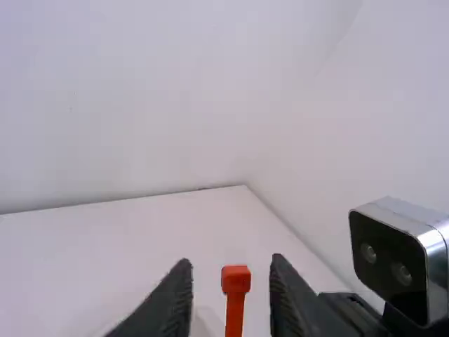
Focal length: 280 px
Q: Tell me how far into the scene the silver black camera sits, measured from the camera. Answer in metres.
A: Approx. 0.112 metres
